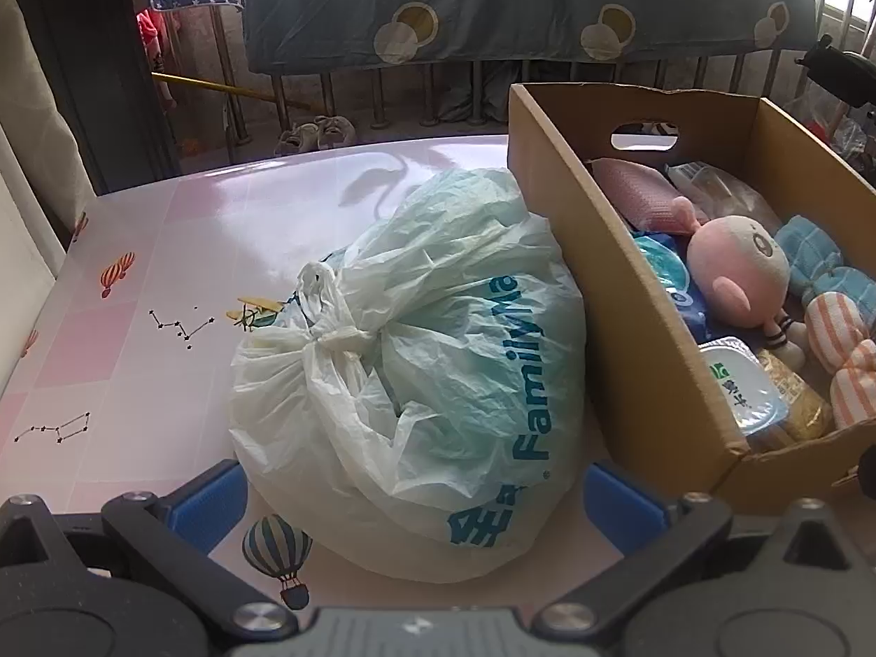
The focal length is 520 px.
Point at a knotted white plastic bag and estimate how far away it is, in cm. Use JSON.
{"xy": [424, 348], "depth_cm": 27.3}
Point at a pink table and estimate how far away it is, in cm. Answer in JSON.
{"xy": [145, 313], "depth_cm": 43.9}
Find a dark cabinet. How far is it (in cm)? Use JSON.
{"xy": [75, 55], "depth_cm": 55.2}
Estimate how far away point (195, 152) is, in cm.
132.8
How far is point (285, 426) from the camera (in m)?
0.275
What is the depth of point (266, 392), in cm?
28.3
